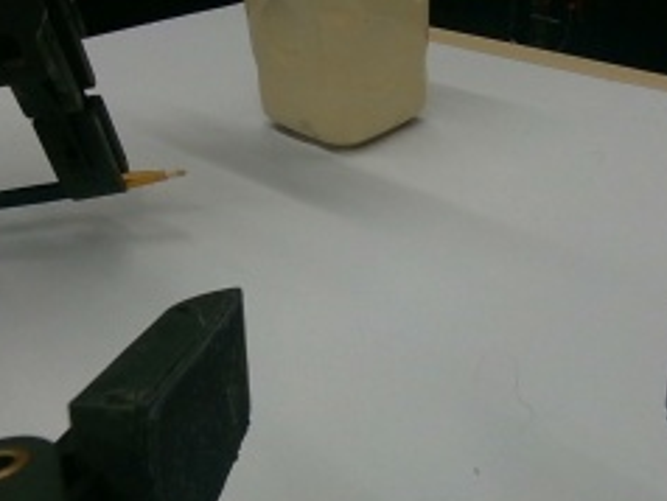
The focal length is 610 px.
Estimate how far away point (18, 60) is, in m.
0.212
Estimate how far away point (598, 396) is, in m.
0.194
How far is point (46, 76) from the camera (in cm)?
21.7
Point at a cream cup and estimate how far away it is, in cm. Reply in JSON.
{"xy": [337, 37], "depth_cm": 29.7}
